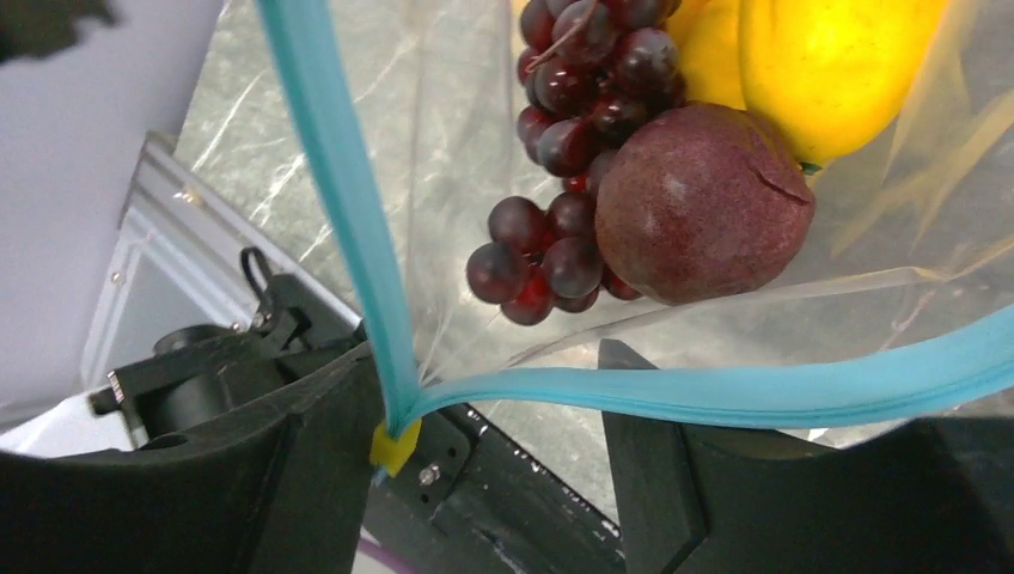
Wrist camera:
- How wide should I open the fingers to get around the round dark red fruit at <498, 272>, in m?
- 0.022m
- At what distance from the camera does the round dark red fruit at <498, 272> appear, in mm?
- 182mm
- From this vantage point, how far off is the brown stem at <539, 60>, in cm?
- 18.3cm
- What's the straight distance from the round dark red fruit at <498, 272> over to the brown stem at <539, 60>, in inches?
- 3.0in
